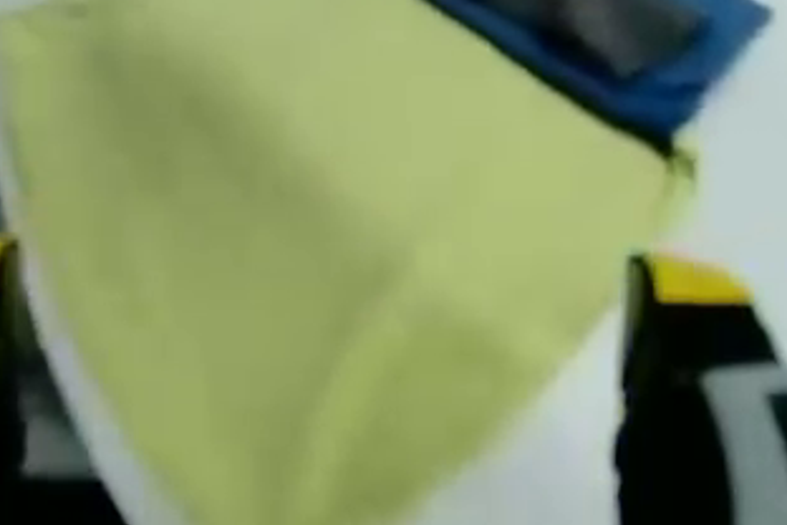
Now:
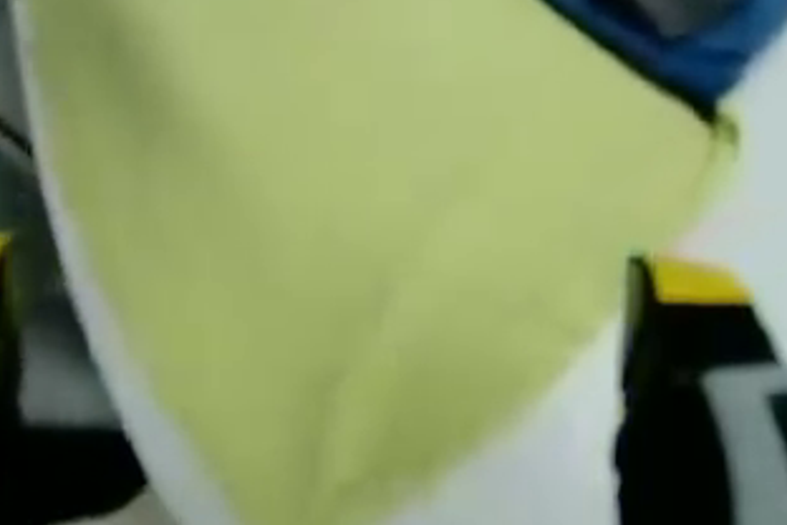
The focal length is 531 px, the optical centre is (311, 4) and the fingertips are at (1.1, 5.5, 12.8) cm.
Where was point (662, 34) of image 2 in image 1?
[615, 72]
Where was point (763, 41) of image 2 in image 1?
[720, 69]
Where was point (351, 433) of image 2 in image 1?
[322, 464]
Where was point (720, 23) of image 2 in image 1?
[676, 56]
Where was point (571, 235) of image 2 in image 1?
[528, 277]
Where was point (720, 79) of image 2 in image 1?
[676, 113]
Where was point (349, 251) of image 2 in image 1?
[312, 295]
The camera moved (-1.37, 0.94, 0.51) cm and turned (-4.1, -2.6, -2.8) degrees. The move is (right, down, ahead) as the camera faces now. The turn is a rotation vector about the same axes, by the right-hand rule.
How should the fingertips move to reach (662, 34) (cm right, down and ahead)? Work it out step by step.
Match in image 1: (615, 72)
Lens distortion: too large to triangulate
Estimated depth ≈ 21.2 cm
Right of the camera ≈ 16.6 cm
Down from the camera ≈ 1.4 cm
From the fingertips = (right, down, depth) − fingertips = (16.6, 1.4, 21.2) − (1.1, 5.5, 12.8) = (15.5, -4.1, 8.4) cm
If I closed now, would that point be between the fingertips? no
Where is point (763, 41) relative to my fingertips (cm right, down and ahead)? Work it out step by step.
Match in image 1: (720, 69)
Lens distortion: too large to triangulate
Estimated depth ≈ 19.5 cm
Right of the camera ≈ 22.7 cm
Down from the camera ≈ 1.8 cm
From the fingertips = (right, down, depth) − fingertips = (22.7, 1.8, 19.5) − (1.1, 5.5, 12.8) = (21.6, -3.7, 6.7) cm
If I closed now, would that point be between the fingertips? no
